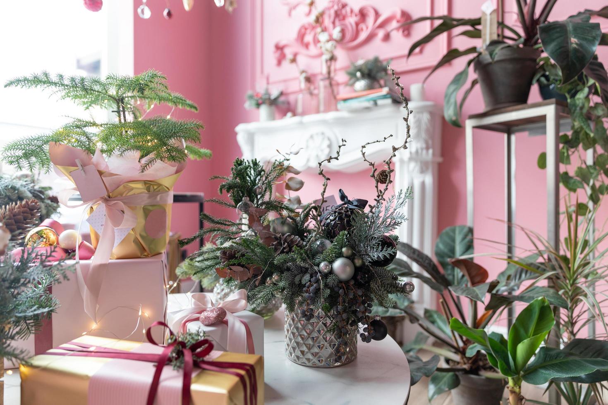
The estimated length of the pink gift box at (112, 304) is 32.1 centimetres.
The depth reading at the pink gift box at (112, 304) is 89.8 centimetres.
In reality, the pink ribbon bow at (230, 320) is 12.1 centimetres wide.
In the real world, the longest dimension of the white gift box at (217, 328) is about 16.6 centimetres.
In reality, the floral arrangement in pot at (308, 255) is 35.2 centimetres wide.
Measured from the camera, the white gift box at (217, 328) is 81.6 centimetres away.
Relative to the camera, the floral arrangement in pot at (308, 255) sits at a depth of 87.3 centimetres.
